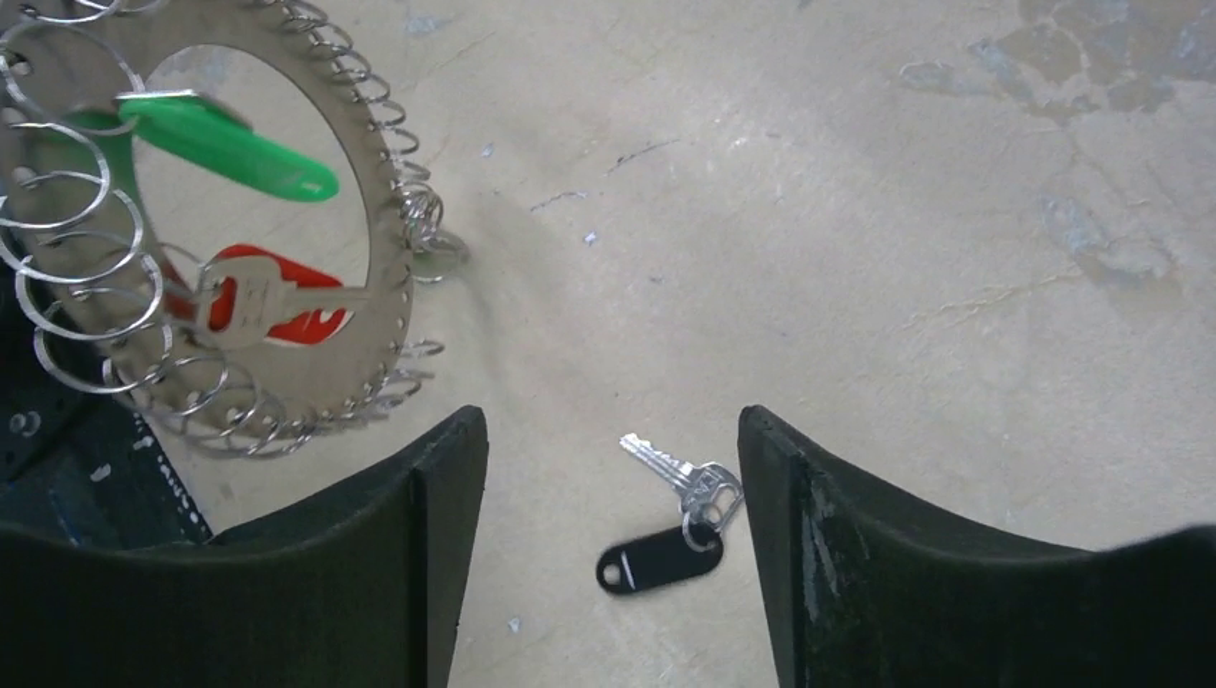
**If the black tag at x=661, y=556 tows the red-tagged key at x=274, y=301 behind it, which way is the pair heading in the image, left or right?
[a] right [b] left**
[a]

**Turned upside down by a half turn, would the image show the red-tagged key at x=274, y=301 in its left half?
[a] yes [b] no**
[b]

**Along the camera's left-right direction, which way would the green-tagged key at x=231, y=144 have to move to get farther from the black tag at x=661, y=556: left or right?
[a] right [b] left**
[b]

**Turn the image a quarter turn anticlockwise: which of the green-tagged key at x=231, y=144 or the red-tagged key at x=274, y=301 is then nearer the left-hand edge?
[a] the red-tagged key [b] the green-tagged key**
[b]

